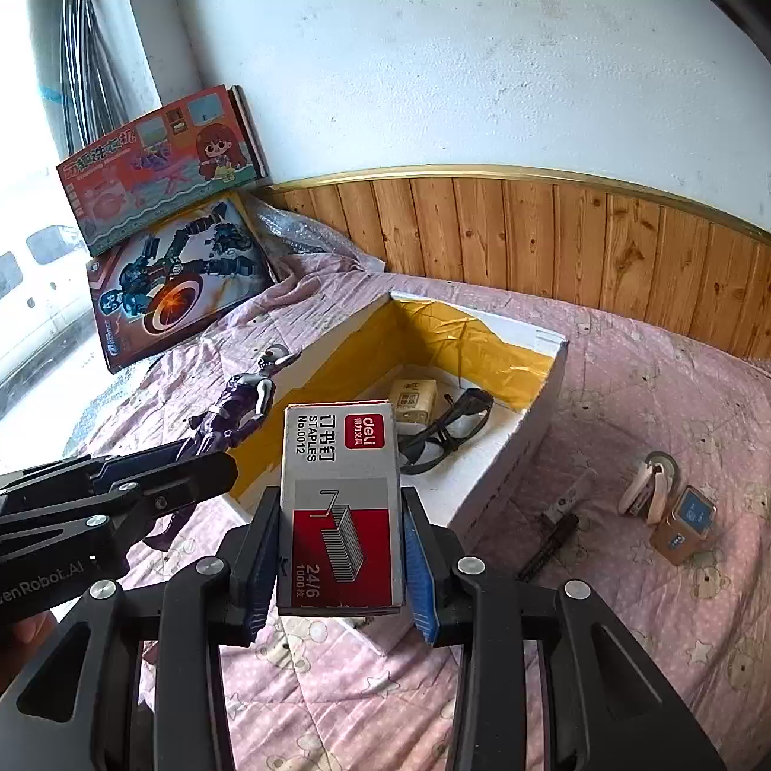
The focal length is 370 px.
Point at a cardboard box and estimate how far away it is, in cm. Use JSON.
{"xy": [340, 512], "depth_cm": 10.5}
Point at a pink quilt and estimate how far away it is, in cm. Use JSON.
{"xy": [295, 675], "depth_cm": 24.0}
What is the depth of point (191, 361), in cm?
66.0
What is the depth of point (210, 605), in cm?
6.8
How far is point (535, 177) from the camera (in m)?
0.44
